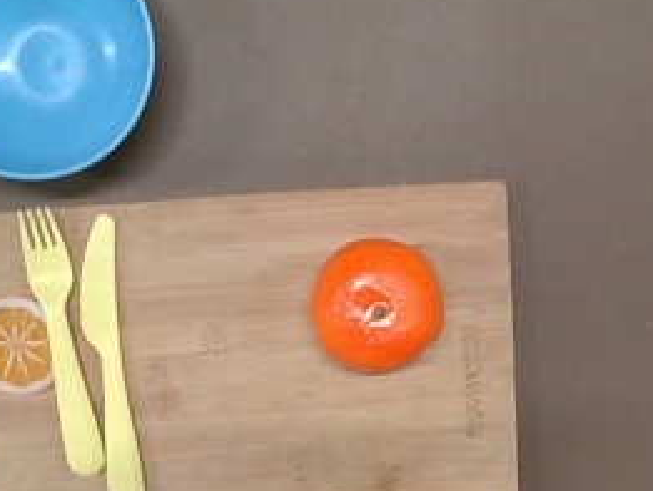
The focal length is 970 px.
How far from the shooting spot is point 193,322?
577 millimetres

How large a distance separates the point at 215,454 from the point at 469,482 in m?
0.157

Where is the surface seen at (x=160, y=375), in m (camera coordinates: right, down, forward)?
(-0.099, 0.078, 0.578)

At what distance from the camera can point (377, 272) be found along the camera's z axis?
52.1 cm

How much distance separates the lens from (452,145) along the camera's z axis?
589 millimetres

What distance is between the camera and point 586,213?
0.590m

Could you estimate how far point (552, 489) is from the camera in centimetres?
59.2

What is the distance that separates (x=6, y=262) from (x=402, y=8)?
0.274 metres

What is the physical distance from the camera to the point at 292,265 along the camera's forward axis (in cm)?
57.6

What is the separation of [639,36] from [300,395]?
0.294m

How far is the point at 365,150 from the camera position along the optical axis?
0.589 meters

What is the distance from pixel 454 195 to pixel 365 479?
17.9 centimetres

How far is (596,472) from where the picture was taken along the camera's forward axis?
592mm

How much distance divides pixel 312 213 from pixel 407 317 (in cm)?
9.5

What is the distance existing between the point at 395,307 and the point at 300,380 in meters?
0.092

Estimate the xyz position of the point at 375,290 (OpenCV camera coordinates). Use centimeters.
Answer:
(2.6, 2.5, 51.9)

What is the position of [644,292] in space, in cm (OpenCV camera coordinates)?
(19.7, 2.9, 59.1)

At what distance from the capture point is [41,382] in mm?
576
